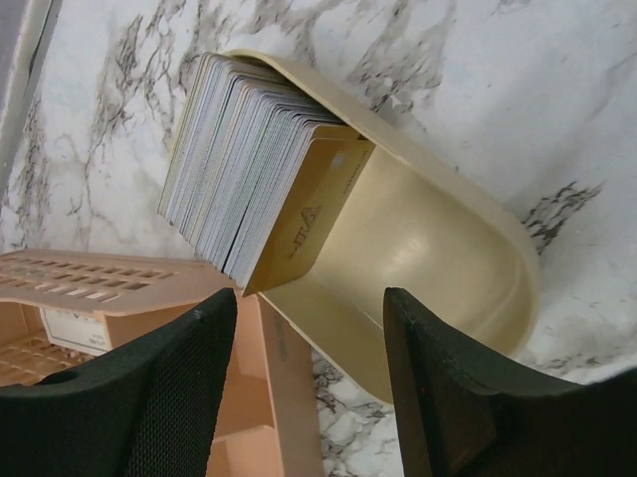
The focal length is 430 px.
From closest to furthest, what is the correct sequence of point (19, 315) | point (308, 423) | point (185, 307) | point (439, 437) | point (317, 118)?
point (439, 437), point (317, 118), point (185, 307), point (308, 423), point (19, 315)

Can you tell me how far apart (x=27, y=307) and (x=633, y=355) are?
0.456 metres

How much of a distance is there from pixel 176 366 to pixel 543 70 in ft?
0.574

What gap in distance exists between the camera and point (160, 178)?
0.302 meters

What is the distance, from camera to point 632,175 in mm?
165

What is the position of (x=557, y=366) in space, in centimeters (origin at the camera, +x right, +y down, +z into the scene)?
(11.2, 6.0, 19.6)

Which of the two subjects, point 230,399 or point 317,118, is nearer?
point 317,118

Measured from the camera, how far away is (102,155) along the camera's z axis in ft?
1.079

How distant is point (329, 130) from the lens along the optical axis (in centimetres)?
17.5

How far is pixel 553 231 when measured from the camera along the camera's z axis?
0.184m

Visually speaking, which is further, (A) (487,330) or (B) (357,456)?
(B) (357,456)

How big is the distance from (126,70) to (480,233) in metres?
0.252

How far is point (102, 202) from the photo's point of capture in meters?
0.343

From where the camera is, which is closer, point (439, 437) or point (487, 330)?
point (439, 437)

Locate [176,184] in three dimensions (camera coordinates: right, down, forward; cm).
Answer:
(-6.9, -2.6, 21.2)

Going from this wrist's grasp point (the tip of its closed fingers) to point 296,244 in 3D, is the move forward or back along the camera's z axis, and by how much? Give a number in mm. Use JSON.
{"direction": "forward", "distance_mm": 65}

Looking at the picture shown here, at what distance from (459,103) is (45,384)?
18.3 centimetres

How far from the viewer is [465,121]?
0.193 m

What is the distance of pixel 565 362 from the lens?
0.194m

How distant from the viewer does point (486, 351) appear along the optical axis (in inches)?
3.48

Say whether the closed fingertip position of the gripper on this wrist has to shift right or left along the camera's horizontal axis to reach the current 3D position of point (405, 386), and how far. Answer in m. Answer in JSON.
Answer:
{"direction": "right", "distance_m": 0.026}

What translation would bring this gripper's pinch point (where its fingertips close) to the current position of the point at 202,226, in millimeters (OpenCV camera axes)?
(-52, -26, 60)

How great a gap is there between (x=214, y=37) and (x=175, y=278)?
14.4cm

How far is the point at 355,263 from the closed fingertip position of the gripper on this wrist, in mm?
88

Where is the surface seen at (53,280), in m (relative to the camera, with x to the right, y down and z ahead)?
(-0.179, 0.029, 0.294)

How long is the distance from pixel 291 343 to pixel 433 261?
0.312ft

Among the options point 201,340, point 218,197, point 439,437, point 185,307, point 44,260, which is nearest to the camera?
point 439,437
